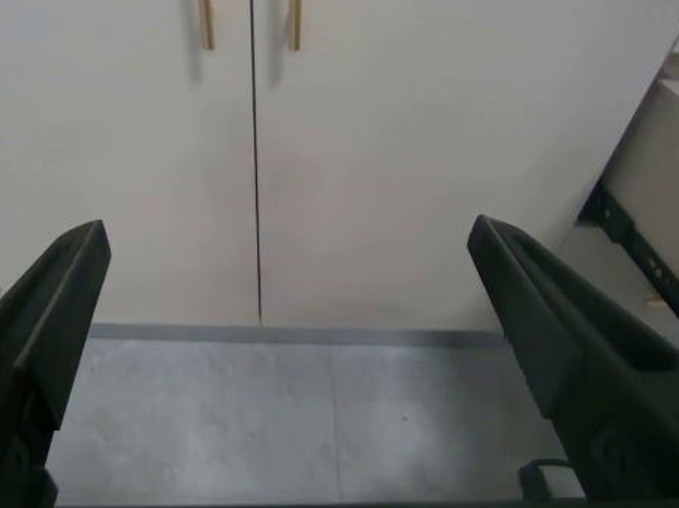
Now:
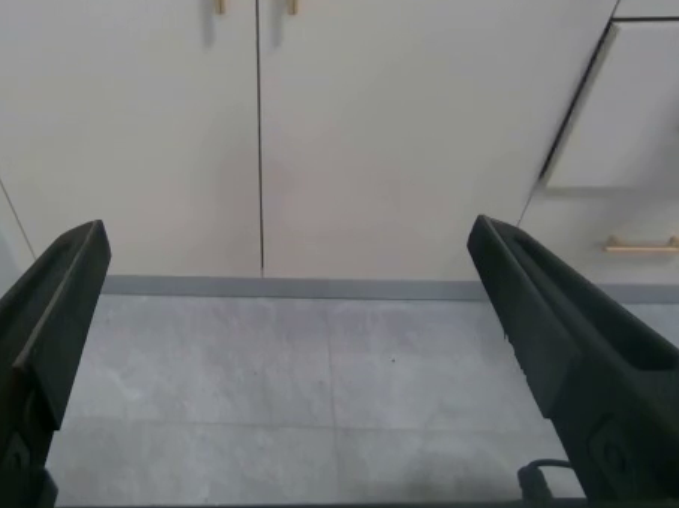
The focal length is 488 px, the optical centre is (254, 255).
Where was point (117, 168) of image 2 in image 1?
[96, 214]
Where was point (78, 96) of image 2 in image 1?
[48, 138]
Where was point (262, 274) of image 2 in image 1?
[260, 323]
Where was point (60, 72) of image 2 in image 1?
[26, 112]
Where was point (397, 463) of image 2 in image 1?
out of view
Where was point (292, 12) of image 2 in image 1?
[294, 48]
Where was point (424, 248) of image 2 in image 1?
[441, 298]
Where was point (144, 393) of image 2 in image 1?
[129, 457]
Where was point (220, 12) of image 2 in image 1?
[209, 47]
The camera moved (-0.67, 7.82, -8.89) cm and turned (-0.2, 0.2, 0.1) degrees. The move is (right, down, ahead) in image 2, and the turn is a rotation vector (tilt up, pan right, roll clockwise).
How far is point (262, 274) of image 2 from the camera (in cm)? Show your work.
Match in image 1: (260, 323)
Lens distortion: small
With the camera's turn undone = (260, 323) rotated by (0.2, -0.2, -0.1) degrees = (258, 321)
Shift in y = 321 − 274 = 47 px
Pixels from centre = 321 − 255 = 66 px
Depth = (focal length × move down − pixels from centre × move ahead) ÷ shift = (488 × 7.82 − 66 × (-8.89)) ÷ 47 = (3816.16 − (-586.74)) ÷ 47 = 4402.9 ÷ 47 = 93.7 cm
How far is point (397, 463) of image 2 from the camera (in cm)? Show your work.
Match in image 1: out of view, so can't triangulate
Depth ≈ 79.0 cm
